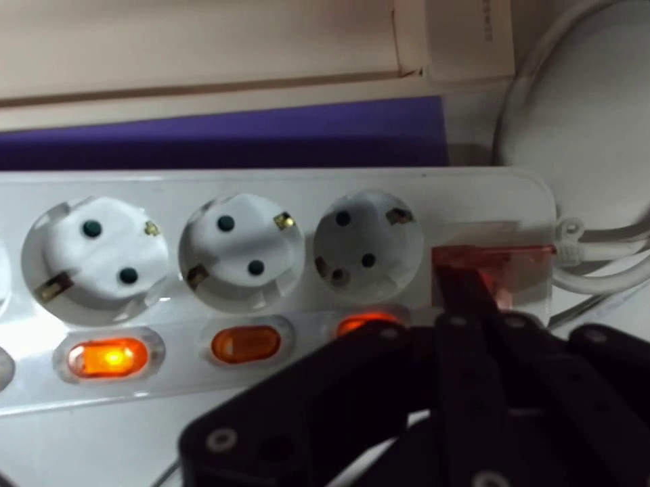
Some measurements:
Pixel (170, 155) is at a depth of 19.0 centimetres.
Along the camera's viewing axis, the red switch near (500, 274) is 18.0 centimetres out.
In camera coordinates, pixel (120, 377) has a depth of 16.4 centimetres.
